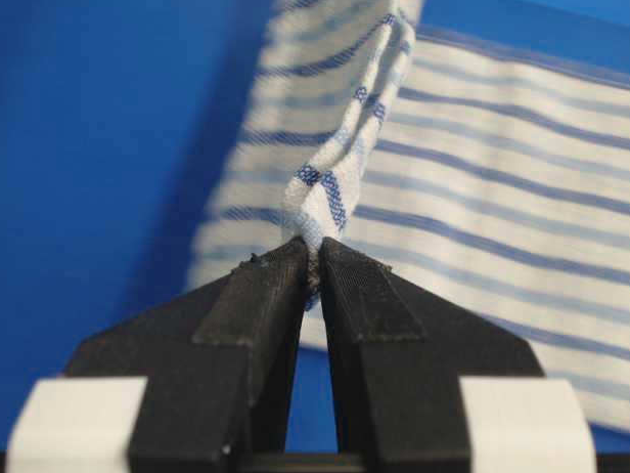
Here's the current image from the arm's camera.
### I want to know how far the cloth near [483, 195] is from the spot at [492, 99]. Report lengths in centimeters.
4.1cm

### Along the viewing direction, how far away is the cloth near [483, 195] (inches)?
9.3in

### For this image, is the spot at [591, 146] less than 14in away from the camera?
Yes

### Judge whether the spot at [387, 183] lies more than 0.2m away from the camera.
Yes

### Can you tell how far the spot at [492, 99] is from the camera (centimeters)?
25.1cm

